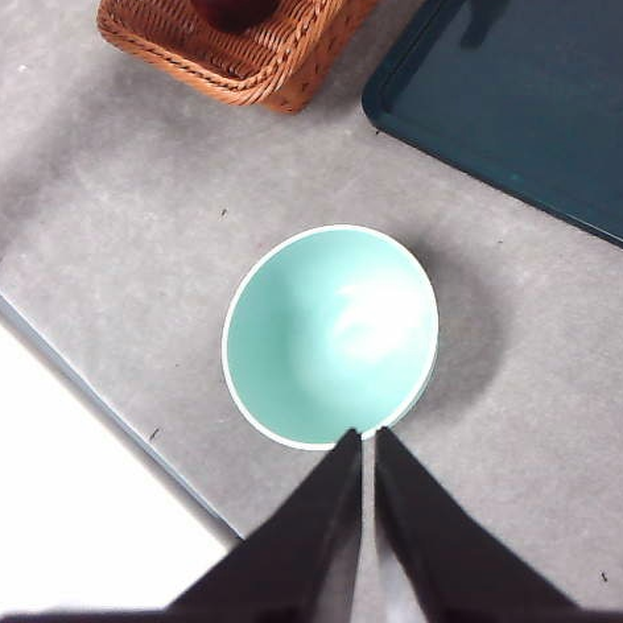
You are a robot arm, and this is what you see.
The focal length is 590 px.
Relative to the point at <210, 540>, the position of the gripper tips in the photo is higher.
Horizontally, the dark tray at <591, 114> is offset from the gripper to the right.
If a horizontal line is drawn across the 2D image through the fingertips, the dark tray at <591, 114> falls above it.
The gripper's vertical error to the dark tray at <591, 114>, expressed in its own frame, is 5 centimetres up.
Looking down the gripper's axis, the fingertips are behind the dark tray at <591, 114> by 26 centimetres.
